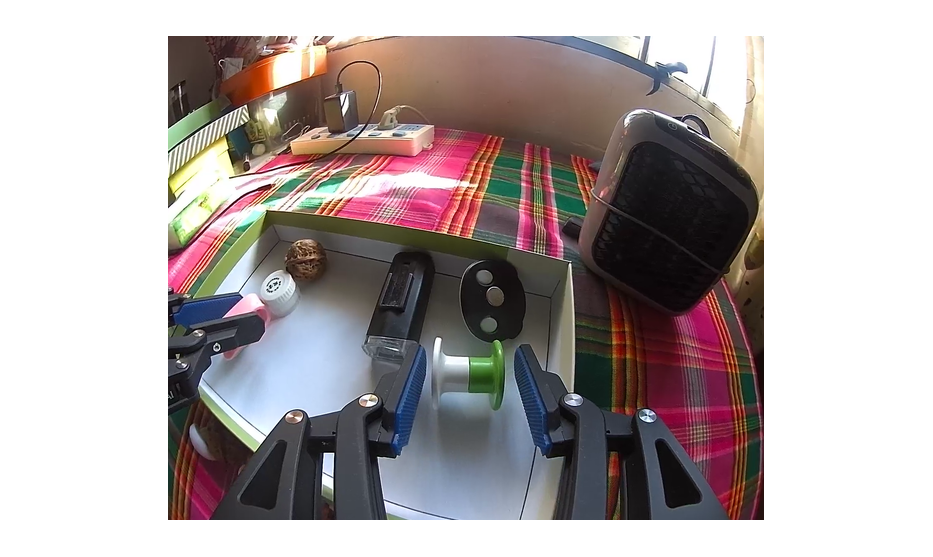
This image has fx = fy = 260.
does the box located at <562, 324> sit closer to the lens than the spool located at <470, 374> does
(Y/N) N
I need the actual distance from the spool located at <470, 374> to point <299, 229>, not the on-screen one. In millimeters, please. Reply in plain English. The spool located at <470, 374> and point <299, 229> sit about 174 mm from each other.
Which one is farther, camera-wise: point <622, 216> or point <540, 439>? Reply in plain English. Comparing point <540, 439> and point <622, 216>, the more distant object is point <622, 216>.
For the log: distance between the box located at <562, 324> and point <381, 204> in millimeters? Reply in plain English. The segment joining the box located at <562, 324> and point <381, 204> has a length of 192 mm.
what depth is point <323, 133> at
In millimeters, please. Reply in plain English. Point <323, 133> sits 340 mm from the camera.
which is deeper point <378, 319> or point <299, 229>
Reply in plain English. Between point <378, 319> and point <299, 229>, the more distant from the lens is point <299, 229>.
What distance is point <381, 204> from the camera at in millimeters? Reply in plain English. The image puts point <381, 204> at a depth of 230 mm.
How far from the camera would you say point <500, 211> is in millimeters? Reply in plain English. The image puts point <500, 211> at a depth of 228 mm.
